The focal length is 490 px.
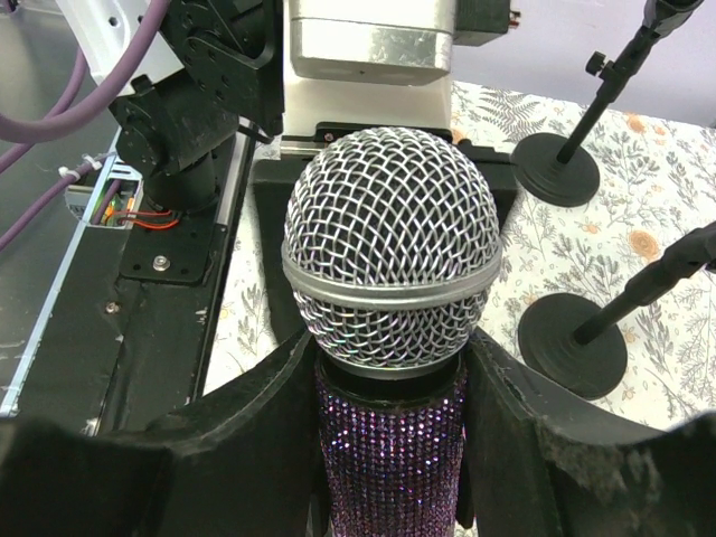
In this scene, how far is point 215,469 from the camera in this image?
0.060 meters

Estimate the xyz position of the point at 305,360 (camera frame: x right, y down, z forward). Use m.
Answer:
(-0.012, 0.022, 0.116)

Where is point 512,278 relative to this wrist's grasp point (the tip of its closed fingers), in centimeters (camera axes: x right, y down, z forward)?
(15.2, -1.0, 34.8)

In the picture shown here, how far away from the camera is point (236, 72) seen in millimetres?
247

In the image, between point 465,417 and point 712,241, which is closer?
point 465,417

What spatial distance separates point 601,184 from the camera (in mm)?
595

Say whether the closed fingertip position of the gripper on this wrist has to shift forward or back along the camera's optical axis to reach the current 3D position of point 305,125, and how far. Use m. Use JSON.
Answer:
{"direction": "forward", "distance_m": 0.022}

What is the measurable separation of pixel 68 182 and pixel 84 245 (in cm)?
7.5

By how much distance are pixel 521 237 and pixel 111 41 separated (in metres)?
0.414

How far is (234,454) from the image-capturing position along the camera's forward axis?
0.068 metres

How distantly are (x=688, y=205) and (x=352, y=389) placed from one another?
2.166 feet

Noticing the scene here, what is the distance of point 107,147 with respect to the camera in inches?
20.18

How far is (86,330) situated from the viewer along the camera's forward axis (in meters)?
0.405

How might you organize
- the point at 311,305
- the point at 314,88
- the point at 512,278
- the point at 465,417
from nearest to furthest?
the point at 311,305 < the point at 465,417 < the point at 314,88 < the point at 512,278

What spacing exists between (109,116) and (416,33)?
1.651ft

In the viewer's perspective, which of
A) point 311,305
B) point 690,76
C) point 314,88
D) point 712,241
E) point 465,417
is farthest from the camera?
point 690,76

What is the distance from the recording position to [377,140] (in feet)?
0.332

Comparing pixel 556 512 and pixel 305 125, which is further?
pixel 305 125

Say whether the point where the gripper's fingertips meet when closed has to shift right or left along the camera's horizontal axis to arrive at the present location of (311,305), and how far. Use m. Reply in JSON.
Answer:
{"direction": "left", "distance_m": 0.020}

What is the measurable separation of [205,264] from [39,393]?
157 mm

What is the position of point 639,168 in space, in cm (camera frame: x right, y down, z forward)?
(37.9, -13.5, 62.3)

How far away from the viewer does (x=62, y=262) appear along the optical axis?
43.6cm

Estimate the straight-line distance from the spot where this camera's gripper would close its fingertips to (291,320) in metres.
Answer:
0.046

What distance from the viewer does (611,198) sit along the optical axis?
583mm

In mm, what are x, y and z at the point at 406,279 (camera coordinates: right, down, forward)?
(9, 2, 91)

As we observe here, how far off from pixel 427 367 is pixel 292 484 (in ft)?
0.123

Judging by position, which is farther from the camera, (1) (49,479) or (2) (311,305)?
(2) (311,305)
